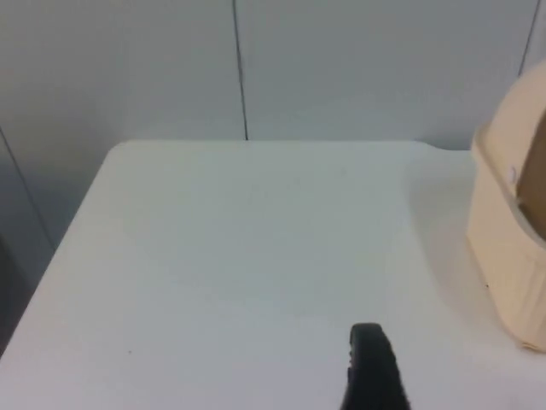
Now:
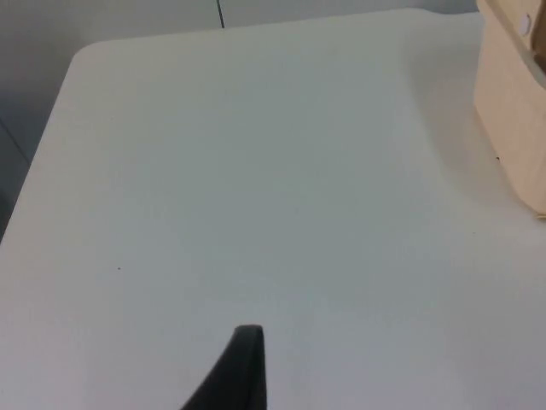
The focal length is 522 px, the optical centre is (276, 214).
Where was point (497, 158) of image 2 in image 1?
[487, 286]
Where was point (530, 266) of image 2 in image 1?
[511, 392]
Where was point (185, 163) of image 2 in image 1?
[201, 259]
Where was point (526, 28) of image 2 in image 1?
[512, 178]
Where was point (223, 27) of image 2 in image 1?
[246, 139]
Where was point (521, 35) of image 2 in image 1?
[508, 182]
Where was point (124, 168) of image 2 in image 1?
[144, 258]
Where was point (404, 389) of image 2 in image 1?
out of view
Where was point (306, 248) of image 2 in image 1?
[305, 352]
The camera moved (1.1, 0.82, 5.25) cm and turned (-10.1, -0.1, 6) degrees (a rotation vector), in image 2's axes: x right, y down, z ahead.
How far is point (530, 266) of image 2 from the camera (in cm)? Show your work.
In image 1: (511, 392)
Lens distortion: small
Without the rotation = (511, 392) rotated by (10.1, 0.1, -6) degrees = (515, 270)
Parallax in x = 515 - 530 = -15 px
Pixels from centre = 515 - 276 = 239 px
Depth = (focal length · move right - pixels from centre · move ahead) / parallax = (522 · 1.1 - 239 · 5.25) / (-15) = (574.2 - 1254.75) / (-15) = -680.55 / (-15) = 45.4 cm
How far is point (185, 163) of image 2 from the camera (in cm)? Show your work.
In image 1: (201, 259)
Lens distortion: small
Without the rotation = (201, 259) rotated by (10.1, 0.1, -6) degrees = (202, 174)
Parallax in x = 202 - 185 = 17 px
Pixels from centre = 202 - 276 = -74 px
Depth = (focal length · move right - pixels from centre · move ahead) / parallax = (522 · 1.1 - (-74) · 5.25) / 17 = (574.2 - (-388.5)) / 17 = 962.7 / 17 = 56.6 cm
